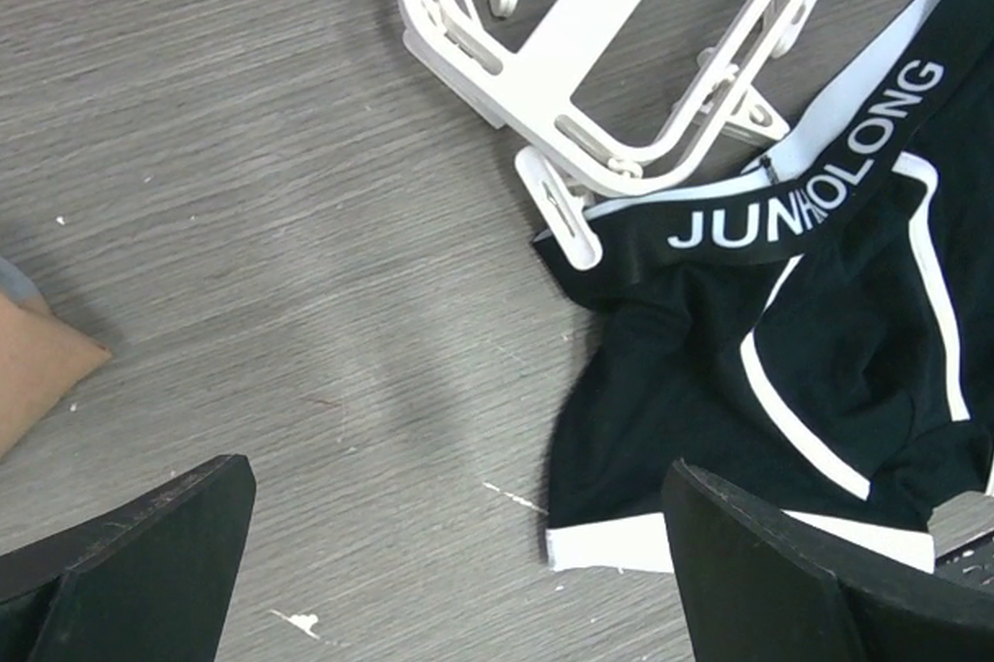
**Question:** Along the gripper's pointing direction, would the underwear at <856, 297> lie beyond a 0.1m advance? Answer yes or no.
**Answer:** Yes.

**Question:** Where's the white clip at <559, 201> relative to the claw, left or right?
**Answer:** Right, I think.

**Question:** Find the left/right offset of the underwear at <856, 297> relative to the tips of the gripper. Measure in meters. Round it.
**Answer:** 0.19m to the right, more or less.

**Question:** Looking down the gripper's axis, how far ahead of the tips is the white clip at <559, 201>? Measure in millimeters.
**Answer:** Roughly 156mm ahead of the tips.

